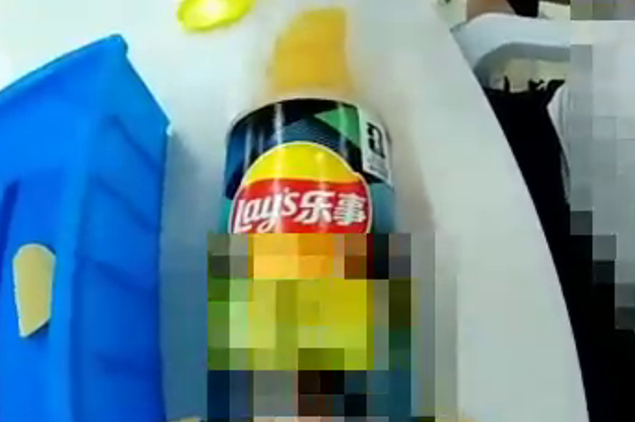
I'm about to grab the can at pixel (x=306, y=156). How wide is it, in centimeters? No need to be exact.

Roughly 5 cm

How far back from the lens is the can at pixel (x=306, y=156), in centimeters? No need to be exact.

Roughly 12 cm

